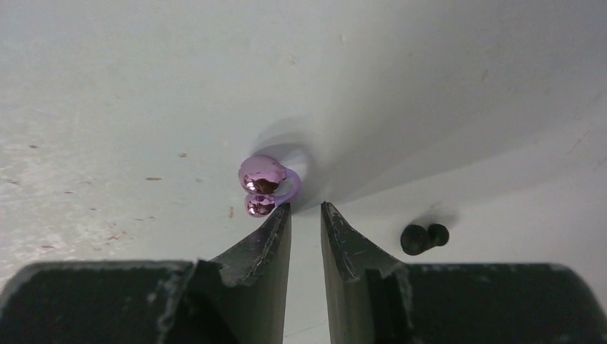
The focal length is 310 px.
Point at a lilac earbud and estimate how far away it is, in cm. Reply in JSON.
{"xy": [262, 172], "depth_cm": 12.9}
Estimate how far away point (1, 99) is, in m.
0.103
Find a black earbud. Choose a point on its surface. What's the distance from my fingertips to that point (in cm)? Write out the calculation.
Where the fingertips would meet: at (305, 208), depth: about 14.9 cm
Black earbud: at (420, 239), depth: about 16.8 cm
Forward = object depth - fingertip depth = 16.8 - 14.9 = 1.9 cm
Right of the fingertips: about 6.3 cm
Down from the fingertips: about 1.9 cm
Total distance = sqrt(forward^2 + right^2 + down^2) = sqrt(1.9^2 + 6.3^2 + 1.9^2) = 6.8 cm
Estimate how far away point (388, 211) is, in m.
0.164
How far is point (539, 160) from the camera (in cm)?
16.3
